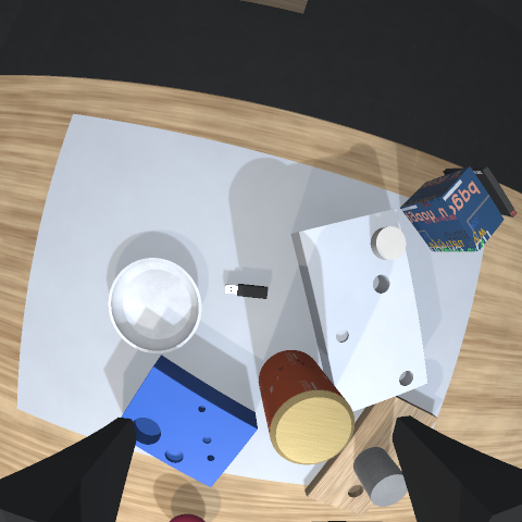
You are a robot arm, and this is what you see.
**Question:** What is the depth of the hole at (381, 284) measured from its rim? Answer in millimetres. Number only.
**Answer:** 27

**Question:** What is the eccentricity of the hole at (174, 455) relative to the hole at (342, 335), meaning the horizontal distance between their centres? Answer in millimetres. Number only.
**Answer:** 207

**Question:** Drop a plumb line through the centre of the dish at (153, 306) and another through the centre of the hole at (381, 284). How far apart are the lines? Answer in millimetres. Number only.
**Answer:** 218

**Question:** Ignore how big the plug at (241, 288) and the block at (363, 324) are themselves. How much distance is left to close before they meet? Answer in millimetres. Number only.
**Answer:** 37

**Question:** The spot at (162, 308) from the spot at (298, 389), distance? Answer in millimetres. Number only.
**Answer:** 166

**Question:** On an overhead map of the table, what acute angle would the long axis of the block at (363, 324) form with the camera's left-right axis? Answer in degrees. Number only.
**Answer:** 76

